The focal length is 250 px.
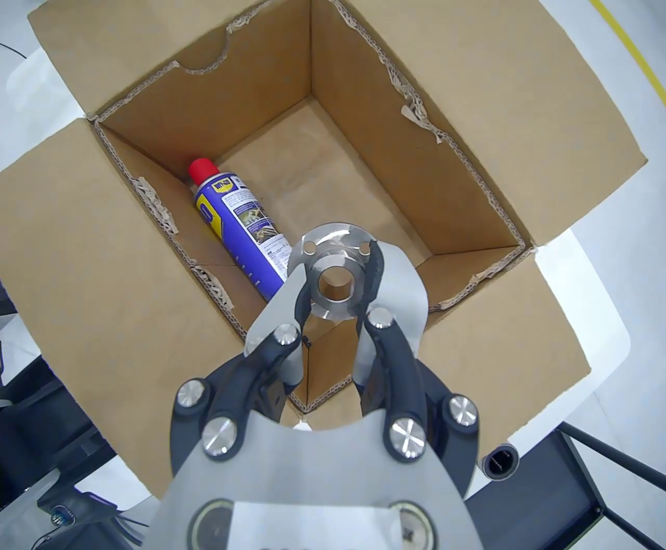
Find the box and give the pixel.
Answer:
(364, 104)

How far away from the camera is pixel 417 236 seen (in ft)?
1.150

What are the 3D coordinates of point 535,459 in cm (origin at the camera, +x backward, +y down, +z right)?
(-57.9, 49.7, 54.7)

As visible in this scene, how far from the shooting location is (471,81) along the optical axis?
185mm

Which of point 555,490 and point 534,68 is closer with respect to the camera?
point 534,68

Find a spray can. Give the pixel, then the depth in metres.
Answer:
(237, 219), 0.275 metres

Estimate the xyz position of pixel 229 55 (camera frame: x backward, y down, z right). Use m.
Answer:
(-0.216, -0.196, -0.088)

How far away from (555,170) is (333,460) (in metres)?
0.257

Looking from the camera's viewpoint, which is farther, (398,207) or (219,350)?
(398,207)

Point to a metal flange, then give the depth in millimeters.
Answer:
(333, 240), 130 millimeters

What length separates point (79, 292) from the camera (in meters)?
0.171

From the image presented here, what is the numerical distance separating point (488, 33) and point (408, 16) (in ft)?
0.216

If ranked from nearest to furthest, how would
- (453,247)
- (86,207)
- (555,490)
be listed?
(86,207) < (453,247) < (555,490)

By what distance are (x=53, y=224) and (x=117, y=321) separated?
0.289ft

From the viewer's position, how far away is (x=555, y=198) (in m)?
0.187

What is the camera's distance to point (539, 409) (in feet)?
0.649

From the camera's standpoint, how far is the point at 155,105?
0.212 metres

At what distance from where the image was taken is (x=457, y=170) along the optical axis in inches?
8.23

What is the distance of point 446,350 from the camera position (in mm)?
194

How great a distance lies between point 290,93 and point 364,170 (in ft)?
0.459
